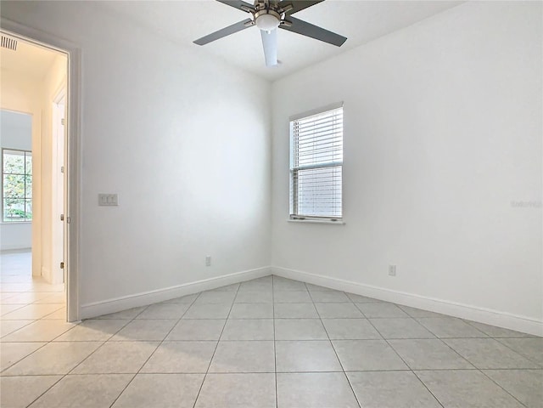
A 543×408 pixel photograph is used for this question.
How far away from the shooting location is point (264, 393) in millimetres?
1556

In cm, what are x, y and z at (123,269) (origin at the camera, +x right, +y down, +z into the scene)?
(-147, 65, 281)

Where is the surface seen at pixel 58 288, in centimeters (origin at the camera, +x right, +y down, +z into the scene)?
(-262, 104, 348)

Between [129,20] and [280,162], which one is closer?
[129,20]

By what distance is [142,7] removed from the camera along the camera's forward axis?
8.67 ft

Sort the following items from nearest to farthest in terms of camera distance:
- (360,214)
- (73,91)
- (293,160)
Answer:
1. (73,91)
2. (360,214)
3. (293,160)

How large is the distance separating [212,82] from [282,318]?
289cm

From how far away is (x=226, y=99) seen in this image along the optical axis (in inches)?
147

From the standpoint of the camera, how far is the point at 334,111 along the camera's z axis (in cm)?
361

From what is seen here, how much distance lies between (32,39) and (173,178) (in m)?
1.61

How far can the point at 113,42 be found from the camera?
2738 millimetres

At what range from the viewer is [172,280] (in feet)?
10.5

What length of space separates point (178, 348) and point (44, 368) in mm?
799

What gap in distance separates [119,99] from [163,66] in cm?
65

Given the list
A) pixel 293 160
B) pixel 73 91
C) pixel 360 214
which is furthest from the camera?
pixel 293 160

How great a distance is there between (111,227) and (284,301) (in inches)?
75.5

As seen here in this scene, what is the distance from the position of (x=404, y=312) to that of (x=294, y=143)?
252cm

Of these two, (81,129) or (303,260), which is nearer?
(81,129)

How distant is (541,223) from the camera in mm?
2238

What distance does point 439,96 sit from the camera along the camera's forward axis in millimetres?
2744

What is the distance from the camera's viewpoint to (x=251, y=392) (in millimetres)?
1562

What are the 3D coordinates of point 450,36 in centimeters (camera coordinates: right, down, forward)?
(170, -158, 267)

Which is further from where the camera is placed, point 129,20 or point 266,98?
point 266,98
